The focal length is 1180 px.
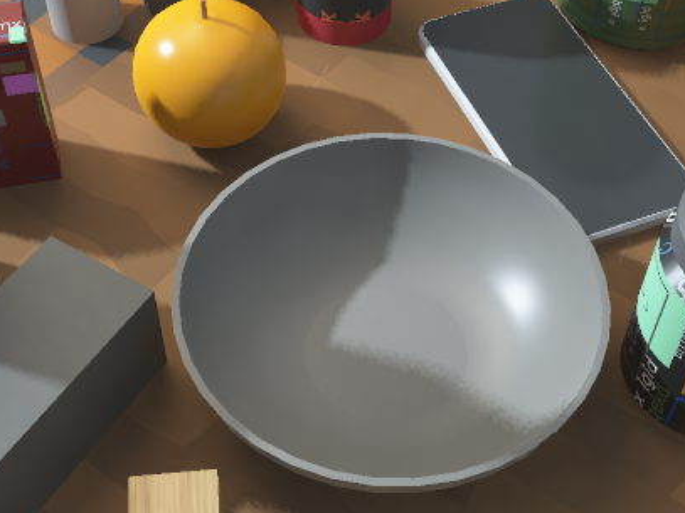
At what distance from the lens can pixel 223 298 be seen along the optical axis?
1.530 ft

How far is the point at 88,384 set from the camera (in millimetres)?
422

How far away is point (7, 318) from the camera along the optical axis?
0.43 meters

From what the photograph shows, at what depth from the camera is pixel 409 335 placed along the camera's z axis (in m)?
0.48

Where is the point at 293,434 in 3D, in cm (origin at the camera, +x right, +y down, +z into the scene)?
(-1.8, 6.7, 43.9)

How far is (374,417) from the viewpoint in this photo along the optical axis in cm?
45.2

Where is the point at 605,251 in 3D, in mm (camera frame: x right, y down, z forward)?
(114, -2, 511)

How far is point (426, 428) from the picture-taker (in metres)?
0.45

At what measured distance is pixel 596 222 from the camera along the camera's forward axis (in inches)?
20.07

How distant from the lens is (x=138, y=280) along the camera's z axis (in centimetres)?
49.8

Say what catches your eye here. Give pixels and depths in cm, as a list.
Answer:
- bowl [391, 312]: 48.4 cm
